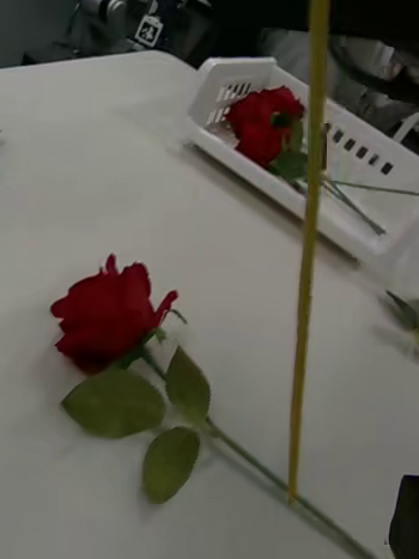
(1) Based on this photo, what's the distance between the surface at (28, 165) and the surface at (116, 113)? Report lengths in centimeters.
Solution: about 23.3 cm
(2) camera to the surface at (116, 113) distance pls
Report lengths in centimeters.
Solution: about 67.1 cm
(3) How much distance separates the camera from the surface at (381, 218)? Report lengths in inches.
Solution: about 30.7 in
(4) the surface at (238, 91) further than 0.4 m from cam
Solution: yes
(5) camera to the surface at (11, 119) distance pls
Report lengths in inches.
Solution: about 21.0 in
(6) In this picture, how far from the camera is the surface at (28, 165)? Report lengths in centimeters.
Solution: about 48.2 cm
